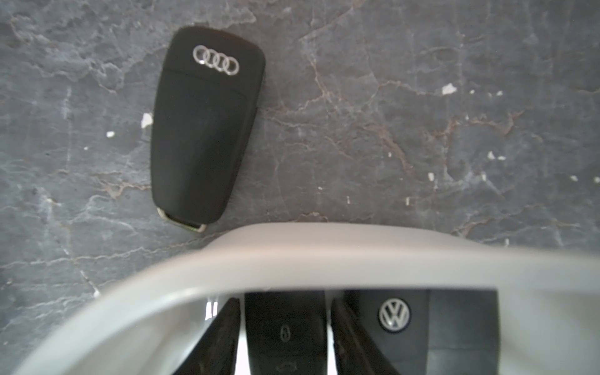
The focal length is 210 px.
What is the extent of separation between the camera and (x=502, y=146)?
10.2 centimetres

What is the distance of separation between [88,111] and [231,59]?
66mm

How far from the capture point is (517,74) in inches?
3.90

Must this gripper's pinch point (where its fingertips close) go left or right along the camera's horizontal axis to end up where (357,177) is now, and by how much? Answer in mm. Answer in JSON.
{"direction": "right", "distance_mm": 31}

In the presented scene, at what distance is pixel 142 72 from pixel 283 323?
0.361ft

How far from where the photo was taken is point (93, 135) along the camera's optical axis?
8.9 cm

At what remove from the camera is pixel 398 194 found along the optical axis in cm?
10.1

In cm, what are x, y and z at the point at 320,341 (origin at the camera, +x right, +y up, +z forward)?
(1.2, -5.5, 8.1)

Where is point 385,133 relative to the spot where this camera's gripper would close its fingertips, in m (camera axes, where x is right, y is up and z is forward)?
(0.044, 0.074, 0.002)

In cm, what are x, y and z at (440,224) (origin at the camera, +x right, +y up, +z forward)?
(7.5, -1.7, 10.4)

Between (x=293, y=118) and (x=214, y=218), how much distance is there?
0.052 metres

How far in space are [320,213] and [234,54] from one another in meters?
0.069

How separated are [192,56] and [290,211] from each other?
6.7 centimetres

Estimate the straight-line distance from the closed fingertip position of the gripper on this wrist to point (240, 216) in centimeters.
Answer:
4.5

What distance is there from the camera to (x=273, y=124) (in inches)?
3.68

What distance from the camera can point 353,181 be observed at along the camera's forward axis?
9.9 centimetres

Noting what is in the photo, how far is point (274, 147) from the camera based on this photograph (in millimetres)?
94

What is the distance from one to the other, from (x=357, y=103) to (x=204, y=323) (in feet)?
0.391

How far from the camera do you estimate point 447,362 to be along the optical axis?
3.31 inches

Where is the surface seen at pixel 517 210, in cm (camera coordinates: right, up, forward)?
(11.6, -1.1, 10.6)

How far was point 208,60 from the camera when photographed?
0.073 meters

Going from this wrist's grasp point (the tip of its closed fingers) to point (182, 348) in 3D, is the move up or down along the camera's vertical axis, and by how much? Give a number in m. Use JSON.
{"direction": "down", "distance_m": 0.021}
